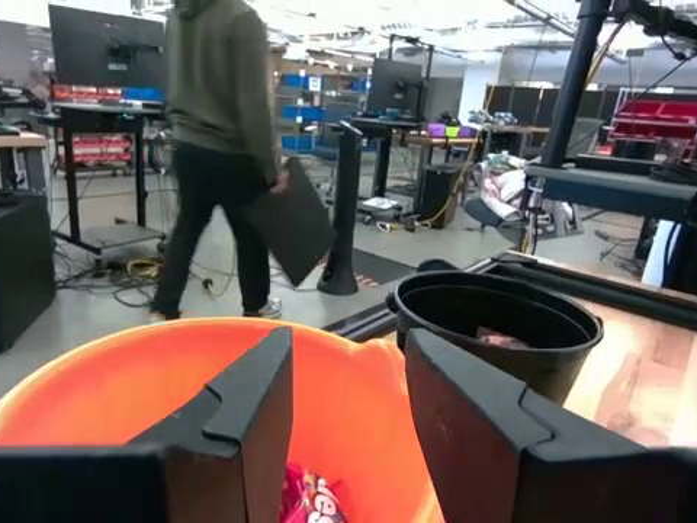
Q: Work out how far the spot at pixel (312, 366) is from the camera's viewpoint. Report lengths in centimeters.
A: About 24 centimetres
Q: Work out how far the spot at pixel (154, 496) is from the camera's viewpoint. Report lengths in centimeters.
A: About 3 centimetres
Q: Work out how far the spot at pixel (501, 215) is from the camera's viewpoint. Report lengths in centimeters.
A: About 304 centimetres
